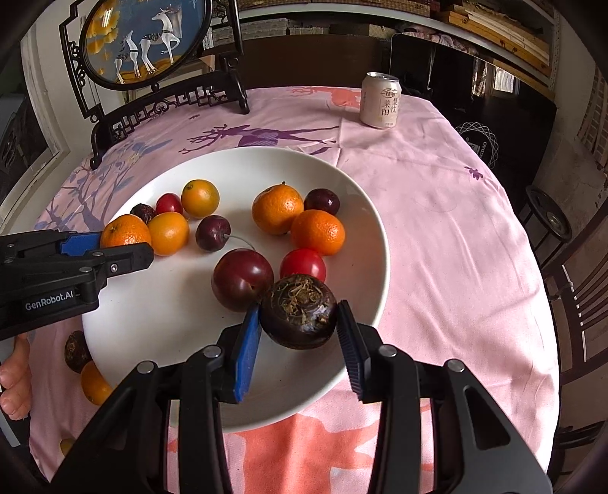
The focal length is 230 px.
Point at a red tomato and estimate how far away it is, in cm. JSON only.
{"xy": [300, 261], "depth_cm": 14.2}
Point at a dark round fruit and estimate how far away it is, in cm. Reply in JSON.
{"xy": [298, 307], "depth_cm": 10.7}
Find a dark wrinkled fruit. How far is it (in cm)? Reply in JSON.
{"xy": [144, 211], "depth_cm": 17.5}
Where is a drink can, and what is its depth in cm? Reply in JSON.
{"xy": [380, 89], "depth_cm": 27.6}
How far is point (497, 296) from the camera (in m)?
0.141
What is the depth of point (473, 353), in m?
0.121
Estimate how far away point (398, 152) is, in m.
0.260
